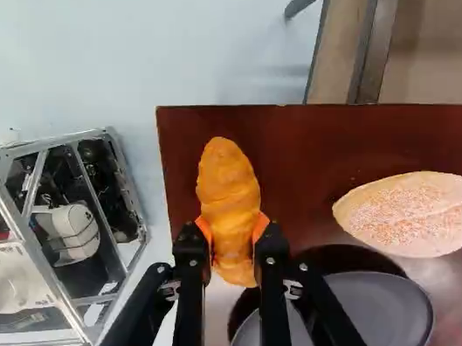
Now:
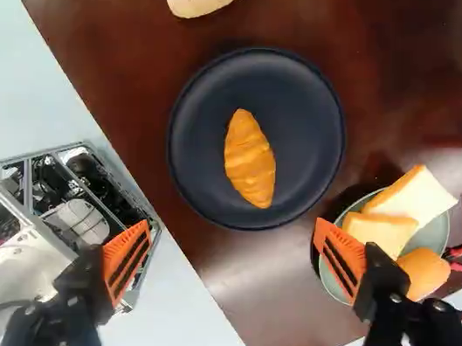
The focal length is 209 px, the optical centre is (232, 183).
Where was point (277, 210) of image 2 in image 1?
out of view
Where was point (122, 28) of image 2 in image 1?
[264, 198]
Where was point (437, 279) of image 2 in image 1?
out of view
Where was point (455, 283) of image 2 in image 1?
out of view
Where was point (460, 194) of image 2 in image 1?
out of view
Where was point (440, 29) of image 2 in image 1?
out of view
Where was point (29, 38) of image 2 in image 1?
out of view
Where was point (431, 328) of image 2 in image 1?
on the gripper
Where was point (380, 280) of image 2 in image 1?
on the gripper
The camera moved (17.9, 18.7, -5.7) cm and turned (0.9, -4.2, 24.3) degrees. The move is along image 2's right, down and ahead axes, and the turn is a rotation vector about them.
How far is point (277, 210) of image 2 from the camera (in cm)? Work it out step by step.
Match in image 1: out of view, so can't triangulate
Depth by eye ≈ 33.3 cm
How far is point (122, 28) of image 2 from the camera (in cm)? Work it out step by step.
Match in image 1: (264, 198)
Lens distortion: small
Corrected for the turn = (264, 198) rotated by (-0.9, 4.2, -24.3) degrees = (284, 183)
Parallax in x = 284 − 122 = 162 px
Pixels from centre = 284 − 232 = 52 px
Depth = (focal length × move right − pixels from centre × move ahead) ÷ parallax = (209 × 17.9 − 52 × (-5.7)) ÷ 162 = (3741.1 − (-296.4)) ÷ 162 = 4037.5 ÷ 162 = 24.9 cm
